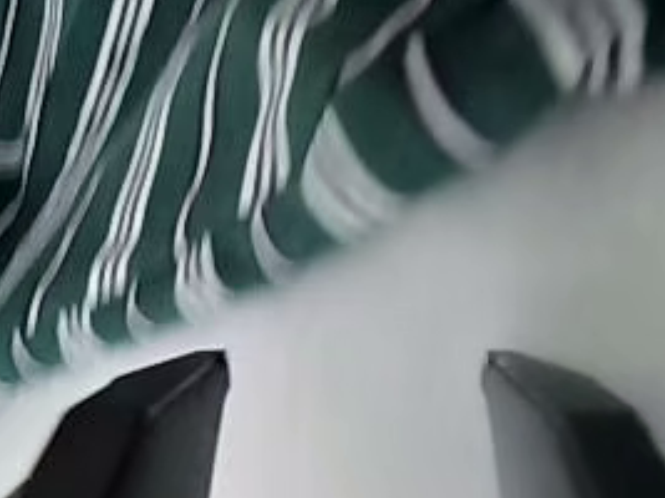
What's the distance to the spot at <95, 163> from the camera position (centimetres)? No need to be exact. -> It's 18 centimetres away.
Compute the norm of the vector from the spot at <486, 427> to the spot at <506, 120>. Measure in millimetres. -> Close to 41 millimetres.
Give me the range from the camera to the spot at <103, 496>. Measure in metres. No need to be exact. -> I'd say 0.06 metres.
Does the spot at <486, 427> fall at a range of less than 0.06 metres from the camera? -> No.
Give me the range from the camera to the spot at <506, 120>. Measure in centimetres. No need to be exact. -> The depth is 10 centimetres.
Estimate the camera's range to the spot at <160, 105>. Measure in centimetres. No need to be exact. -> About 16 centimetres from the camera.
